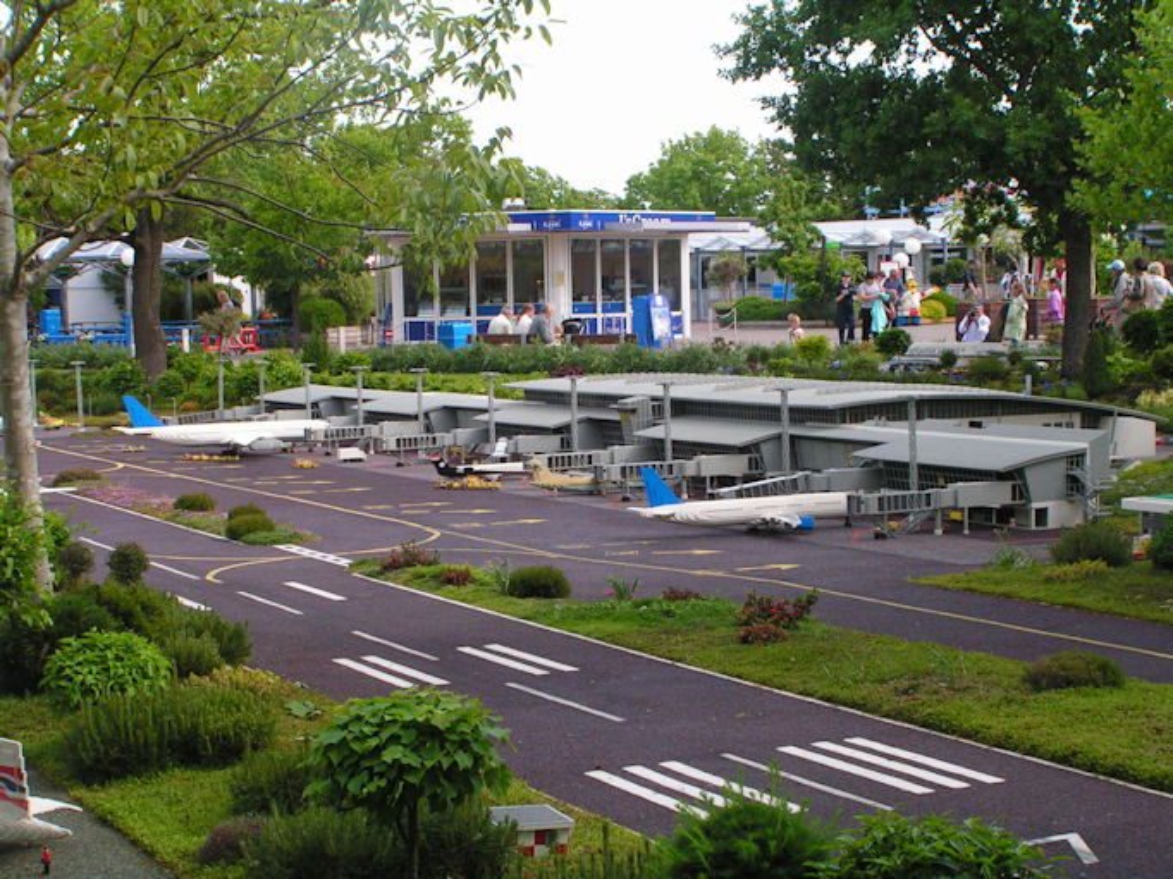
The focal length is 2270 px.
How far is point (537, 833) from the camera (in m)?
6.53
